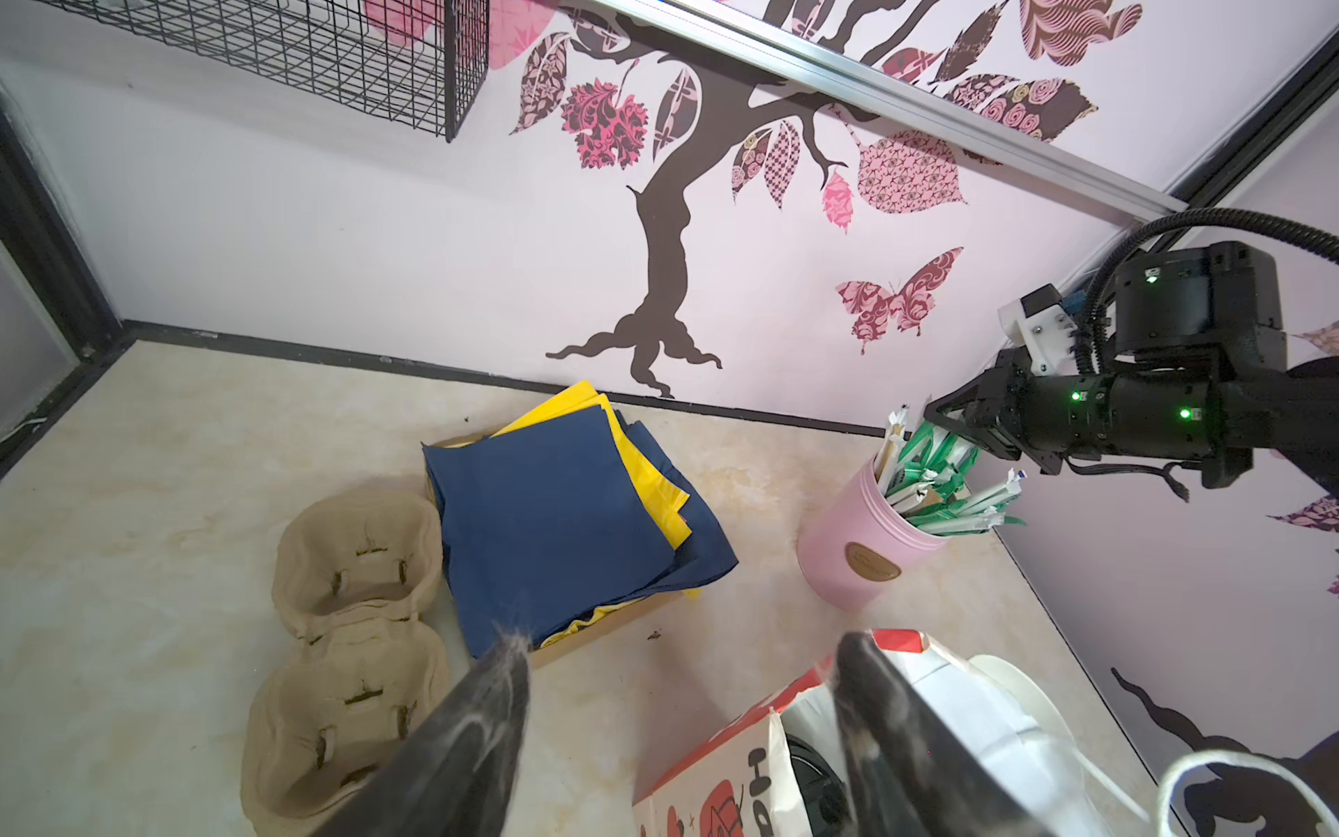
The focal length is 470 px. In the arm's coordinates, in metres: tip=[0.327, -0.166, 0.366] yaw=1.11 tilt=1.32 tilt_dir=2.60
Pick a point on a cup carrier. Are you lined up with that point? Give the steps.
Cup carrier: at (356, 558)
Where the gripper would land if lowered straight down: below the image
Error right in the image ~ -0.175 m
Error up in the image ~ 0.178 m
Image right, in the arm's axes = (cos(yaw), sin(yaw)) = (cos(1.11), sin(1.11)) = (0.445, 0.896)
Image up, in the arm's axes = (-sin(yaw), cos(yaw)) = (-0.896, 0.445)
Move = error right * image right + error up * image up = -0.175 * (0.445, 0.896) + 0.178 * (-0.896, 0.445) = (-0.237, -0.078) m
Goal = tip + move = (0.327, -0.166) + (-0.237, -0.078) = (0.090, -0.244) m
Length of the move = sqrt((-0.237)**2 + (-0.078)**2) = 0.250 m
Lined up (within 0.02 m)? 0.250 >= 0.02, so no
